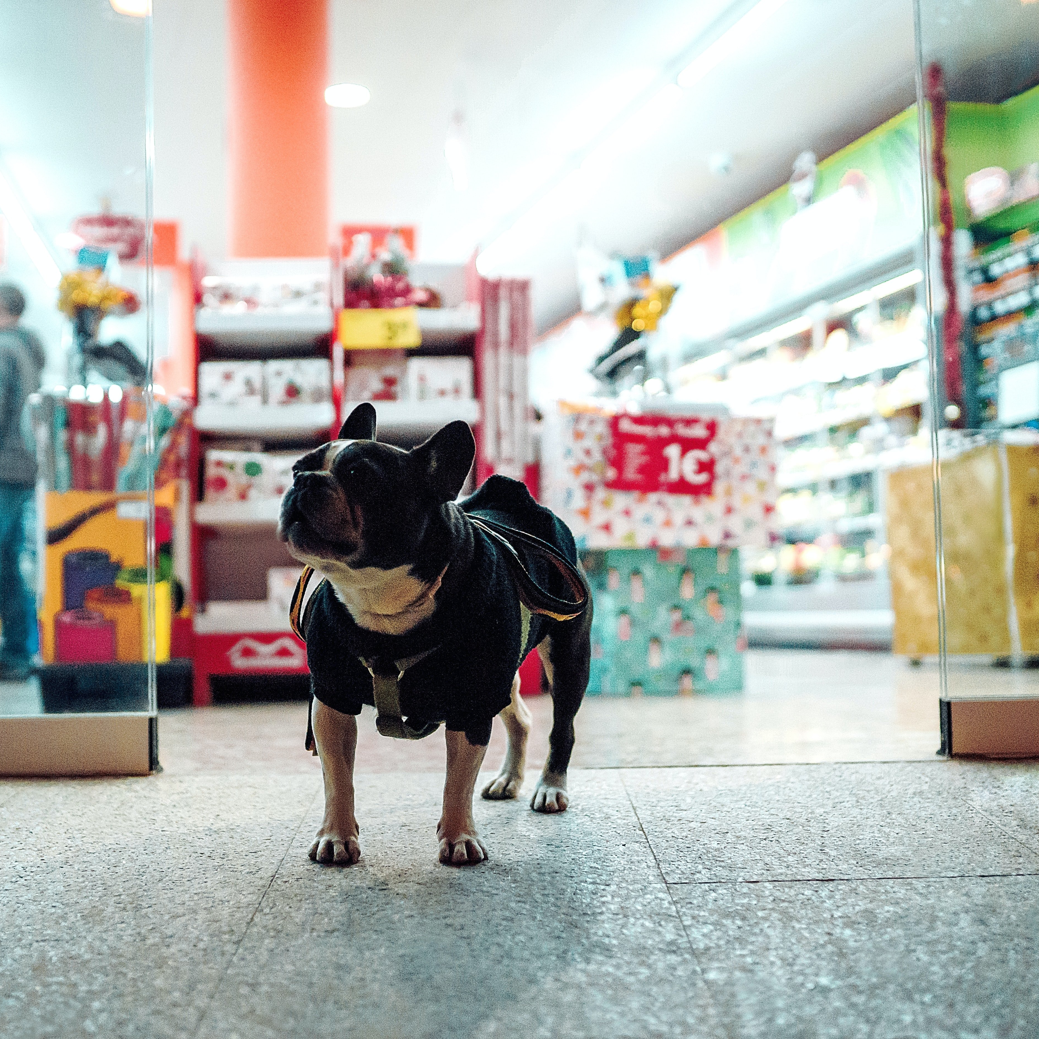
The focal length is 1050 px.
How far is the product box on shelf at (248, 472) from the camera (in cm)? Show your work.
Edge pixels: (204, 475), (292, 477)
Actual size ≈ 33.7 cm
Size in pixels = √((292 - 204)² + (477 - 475)²) = 88 px
Distance = focal length · actual size / size in pixels = 1050 · 33.7 / 88 = 402.1 cm
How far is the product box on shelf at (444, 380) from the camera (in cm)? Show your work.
Edge pixels: (407, 378), (472, 377)
Actual size ≈ 25.0 cm
Size in pixels = √((472 - 407)² + (378 - 377)²) = 65 px
Distance = focal length · actual size / size in pixels = 1050 · 25.0 / 65 = 403.8 cm
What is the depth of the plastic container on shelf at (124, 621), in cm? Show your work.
Edge pixels: (117, 587), (117, 660)
Actual size ≈ 21.2 cm
Size in pixels = 660 - 587 = 73 px
Distance = focal length · actual size / size in pixels = 1050 · 21.2 / 73 = 304.9 cm
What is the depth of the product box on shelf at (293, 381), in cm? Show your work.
Edge pixels: (263, 381), (330, 381)
Actual size ≈ 26.0 cm
Size in pixels = 330 - 263 = 67 px
Distance = focal length · actual size / size in pixels = 1050 · 26.0 / 67 = 407.5 cm
